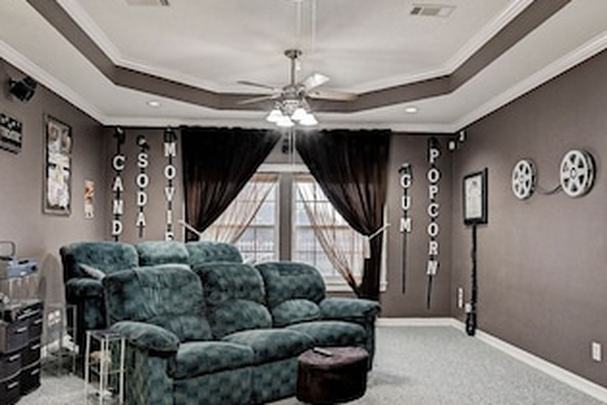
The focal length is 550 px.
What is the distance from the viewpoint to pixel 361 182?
739cm

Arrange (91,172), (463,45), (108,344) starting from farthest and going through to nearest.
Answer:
(91,172)
(463,45)
(108,344)

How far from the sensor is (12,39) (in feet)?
14.6

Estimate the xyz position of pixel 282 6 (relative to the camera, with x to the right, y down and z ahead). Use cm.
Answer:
(-15, -146, 436)

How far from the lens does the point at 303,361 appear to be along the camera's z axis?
11.3 ft

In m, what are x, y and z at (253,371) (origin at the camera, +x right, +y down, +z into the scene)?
(-0.35, 1.20, 3.83)

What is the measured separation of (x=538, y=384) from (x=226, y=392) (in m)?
2.60

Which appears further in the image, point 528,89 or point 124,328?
point 528,89

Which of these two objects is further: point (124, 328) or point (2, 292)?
point (2, 292)

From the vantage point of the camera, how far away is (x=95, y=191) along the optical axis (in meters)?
6.96

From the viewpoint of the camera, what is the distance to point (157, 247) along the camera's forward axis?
556cm

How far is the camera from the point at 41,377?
4621 mm

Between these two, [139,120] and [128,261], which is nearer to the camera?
[128,261]

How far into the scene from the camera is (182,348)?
362 cm

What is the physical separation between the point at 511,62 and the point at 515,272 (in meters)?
2.09

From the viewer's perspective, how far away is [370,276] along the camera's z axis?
7.34 m

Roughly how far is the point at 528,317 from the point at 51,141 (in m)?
5.01

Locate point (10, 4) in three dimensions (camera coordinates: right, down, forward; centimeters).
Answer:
(-191, -127, 379)

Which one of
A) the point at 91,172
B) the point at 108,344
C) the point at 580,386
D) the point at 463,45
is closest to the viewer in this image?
the point at 108,344

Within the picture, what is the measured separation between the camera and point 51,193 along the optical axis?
18.4 feet

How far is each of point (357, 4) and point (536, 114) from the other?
2135 mm

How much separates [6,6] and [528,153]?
4495 mm

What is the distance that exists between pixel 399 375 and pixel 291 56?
3.10 metres
